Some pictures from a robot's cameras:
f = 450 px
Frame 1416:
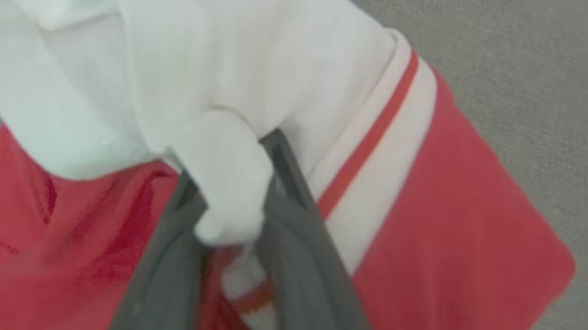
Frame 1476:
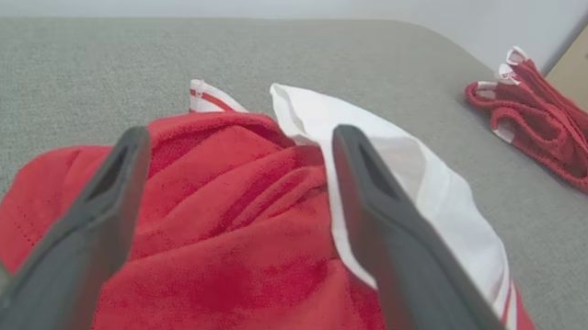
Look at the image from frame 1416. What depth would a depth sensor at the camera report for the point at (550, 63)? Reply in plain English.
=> Somewhere near 0.285 metres.
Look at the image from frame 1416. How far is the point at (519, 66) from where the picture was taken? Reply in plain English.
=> Somewhere near 0.280 metres.
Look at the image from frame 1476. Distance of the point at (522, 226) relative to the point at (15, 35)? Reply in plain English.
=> About 0.391 metres.
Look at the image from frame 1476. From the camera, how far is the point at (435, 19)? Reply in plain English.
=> Depth: 0.856 metres.
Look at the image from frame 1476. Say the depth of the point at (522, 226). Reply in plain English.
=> It's roughly 0.340 metres from the lens.
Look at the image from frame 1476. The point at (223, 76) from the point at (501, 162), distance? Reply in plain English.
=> Around 0.241 metres.
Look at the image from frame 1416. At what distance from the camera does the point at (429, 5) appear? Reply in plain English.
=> Roughly 0.285 metres from the viewpoint.
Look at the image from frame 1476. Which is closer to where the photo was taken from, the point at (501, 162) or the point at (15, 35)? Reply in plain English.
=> That's the point at (15, 35).
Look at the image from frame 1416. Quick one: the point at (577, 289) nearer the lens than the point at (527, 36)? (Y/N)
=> Y
